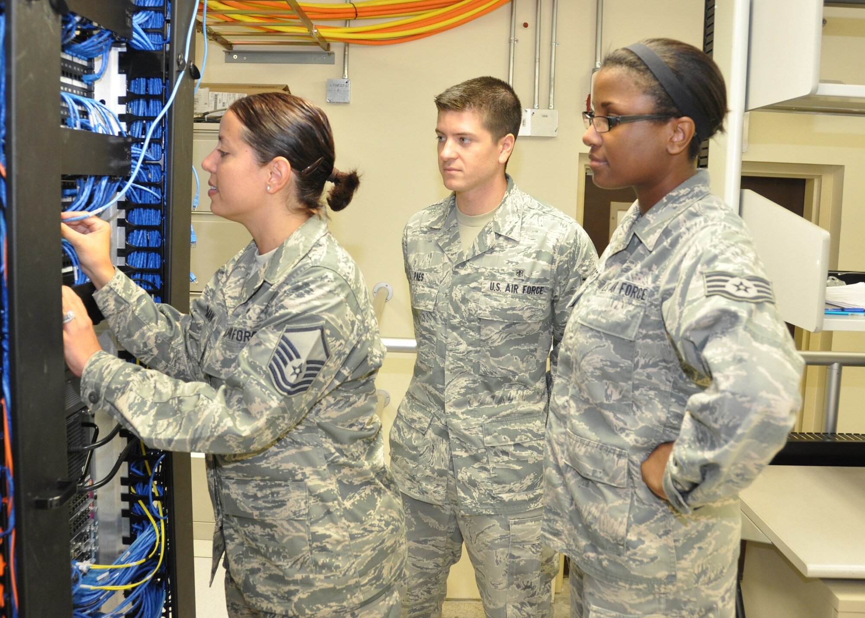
est. length of the black eyeglasses (metres) = 0.14
length estimate for the black headband (metres) = 0.17
larger camera distance the cardboard box at (x=229, y=94) or the black eyeglasses = cardboard box
estimated depth of the black headband (metres) = 1.51
